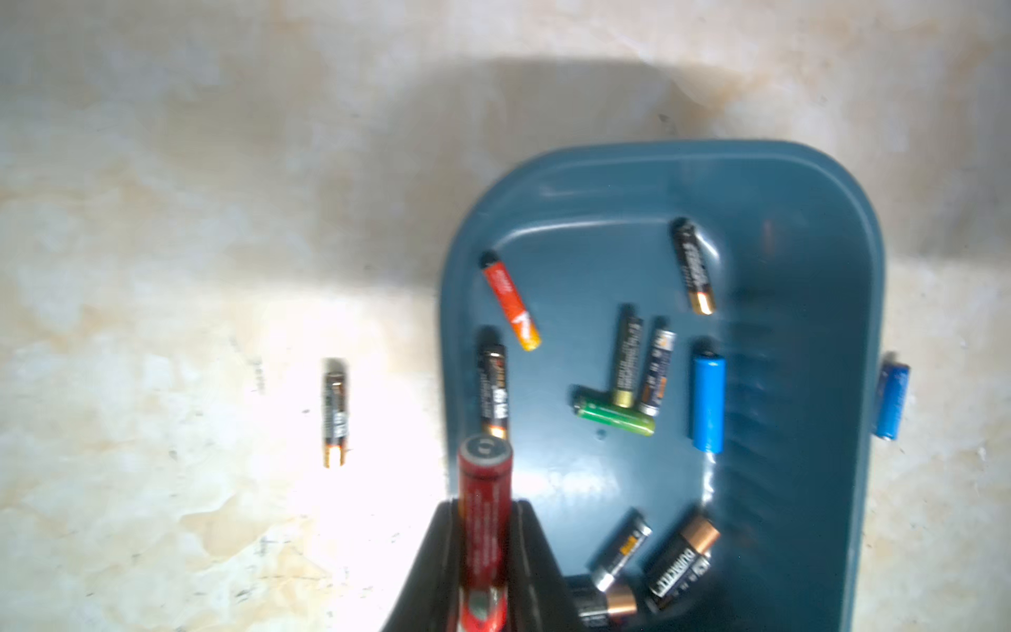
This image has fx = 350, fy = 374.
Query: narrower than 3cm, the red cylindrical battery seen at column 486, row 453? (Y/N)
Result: Y.
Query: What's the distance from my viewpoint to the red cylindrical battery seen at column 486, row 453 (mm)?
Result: Approx. 80mm.
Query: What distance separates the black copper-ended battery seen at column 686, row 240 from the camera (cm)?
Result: Approx. 17.8cm.
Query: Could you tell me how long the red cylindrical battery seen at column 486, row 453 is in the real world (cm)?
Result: Approx. 3.6cm.
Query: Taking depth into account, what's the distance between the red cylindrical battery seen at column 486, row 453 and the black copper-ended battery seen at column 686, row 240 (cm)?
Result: Approx. 15.4cm.
